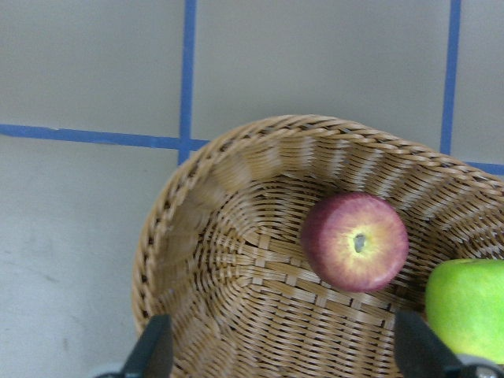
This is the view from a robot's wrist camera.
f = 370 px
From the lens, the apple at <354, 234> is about twenty-five centimetres away.
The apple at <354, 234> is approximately eight centimetres in width.
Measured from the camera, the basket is thirty-one centimetres away.
